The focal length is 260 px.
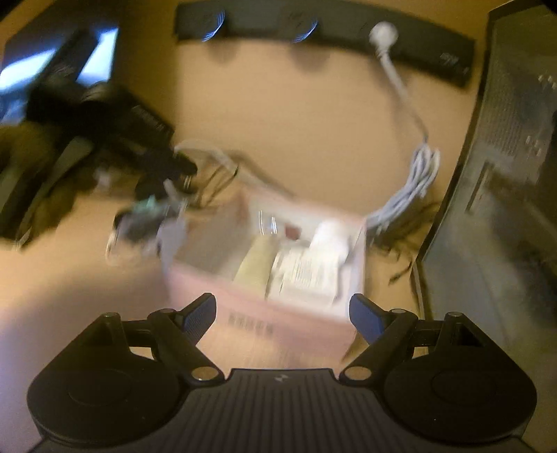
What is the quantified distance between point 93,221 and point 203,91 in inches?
12.04

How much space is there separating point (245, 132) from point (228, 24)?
7.74 inches

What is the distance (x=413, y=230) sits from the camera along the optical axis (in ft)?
1.281

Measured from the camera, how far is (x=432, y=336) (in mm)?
77

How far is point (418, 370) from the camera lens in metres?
0.053

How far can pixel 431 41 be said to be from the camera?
0.759 ft

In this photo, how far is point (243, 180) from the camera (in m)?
0.463

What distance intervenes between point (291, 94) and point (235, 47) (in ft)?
0.427

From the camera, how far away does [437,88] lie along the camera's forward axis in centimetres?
28.2

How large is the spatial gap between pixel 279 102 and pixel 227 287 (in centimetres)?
30.2

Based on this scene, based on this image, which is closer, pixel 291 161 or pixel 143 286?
pixel 143 286

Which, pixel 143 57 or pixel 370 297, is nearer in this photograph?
pixel 370 297

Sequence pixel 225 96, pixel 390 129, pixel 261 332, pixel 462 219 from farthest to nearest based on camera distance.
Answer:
pixel 225 96
pixel 390 129
pixel 462 219
pixel 261 332

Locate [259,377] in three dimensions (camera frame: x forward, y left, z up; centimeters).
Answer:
(5.5, 0.5, -3.3)

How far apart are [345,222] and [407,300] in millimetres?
144

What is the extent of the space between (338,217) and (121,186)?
0.457m

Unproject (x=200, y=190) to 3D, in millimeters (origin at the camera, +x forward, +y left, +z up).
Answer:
(491, 154, 93)

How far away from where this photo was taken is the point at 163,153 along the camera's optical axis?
0.208m

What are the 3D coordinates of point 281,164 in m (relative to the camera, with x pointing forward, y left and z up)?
(0.427, -0.005, 0.124)

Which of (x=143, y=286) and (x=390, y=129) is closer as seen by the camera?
(x=143, y=286)

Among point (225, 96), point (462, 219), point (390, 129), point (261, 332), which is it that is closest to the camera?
point (261, 332)

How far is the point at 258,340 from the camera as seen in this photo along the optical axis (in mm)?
252

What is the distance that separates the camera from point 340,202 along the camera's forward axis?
16.87 inches
